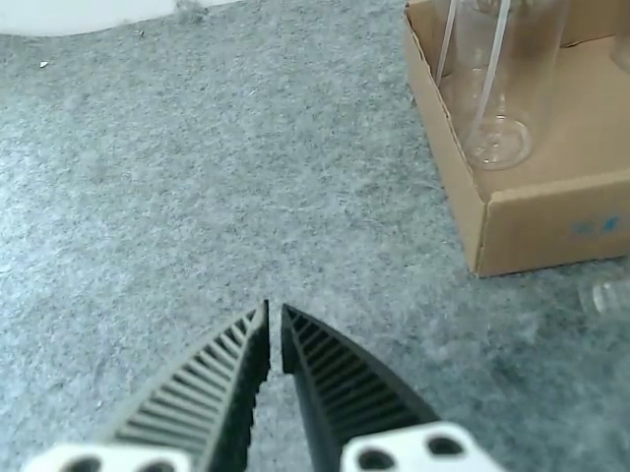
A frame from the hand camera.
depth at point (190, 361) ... 10.0cm.
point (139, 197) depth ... 28.5cm.
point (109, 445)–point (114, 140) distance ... 29.6cm.
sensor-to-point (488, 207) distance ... 15.6cm.
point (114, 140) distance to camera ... 32.8cm.
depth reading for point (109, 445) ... 7.5cm.
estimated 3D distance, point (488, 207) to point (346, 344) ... 8.1cm.
